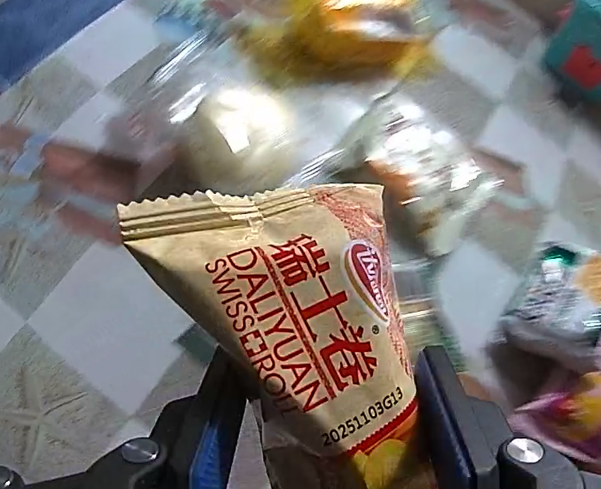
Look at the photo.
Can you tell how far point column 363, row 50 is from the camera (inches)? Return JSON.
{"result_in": 11.4}
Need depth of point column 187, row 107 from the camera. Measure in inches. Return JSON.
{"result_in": 9.8}
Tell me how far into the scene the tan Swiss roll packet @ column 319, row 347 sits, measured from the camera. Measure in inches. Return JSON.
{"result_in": 3.6}
